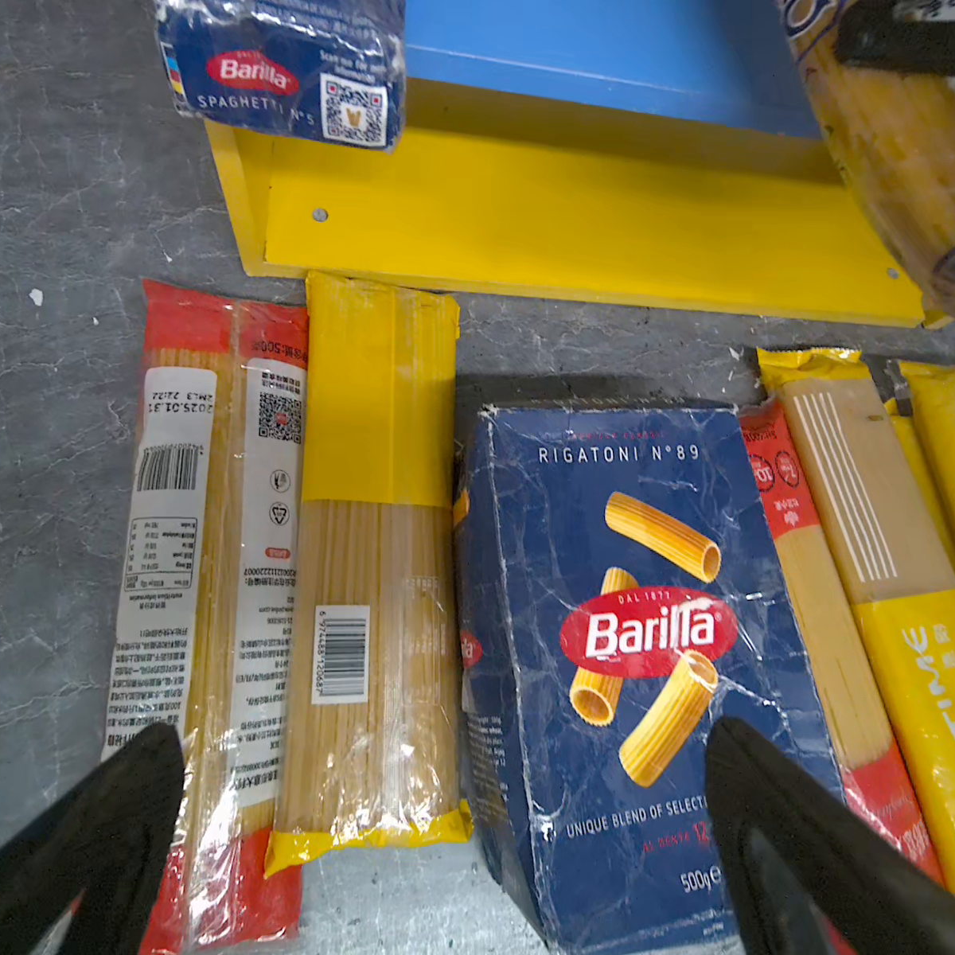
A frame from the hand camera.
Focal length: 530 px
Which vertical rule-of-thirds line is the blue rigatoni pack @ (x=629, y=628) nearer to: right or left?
right
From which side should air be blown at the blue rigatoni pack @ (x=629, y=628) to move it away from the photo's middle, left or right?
left
